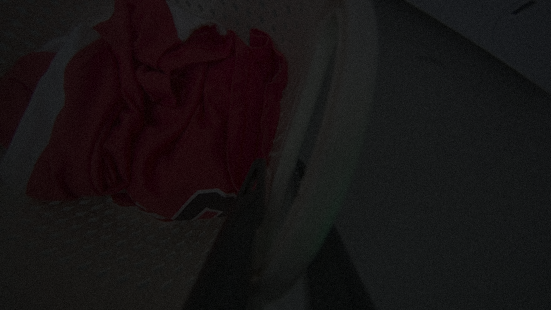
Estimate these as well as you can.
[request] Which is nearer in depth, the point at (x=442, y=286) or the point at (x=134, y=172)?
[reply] The point at (x=134, y=172).
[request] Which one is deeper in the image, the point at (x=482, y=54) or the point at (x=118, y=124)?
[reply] The point at (x=482, y=54).
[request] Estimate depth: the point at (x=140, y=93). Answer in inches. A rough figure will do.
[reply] 7 inches.
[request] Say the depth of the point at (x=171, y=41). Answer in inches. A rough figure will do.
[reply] 7 inches.
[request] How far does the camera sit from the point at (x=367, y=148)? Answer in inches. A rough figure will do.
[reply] 10 inches.
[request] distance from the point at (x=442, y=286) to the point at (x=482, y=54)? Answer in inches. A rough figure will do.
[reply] 12 inches.
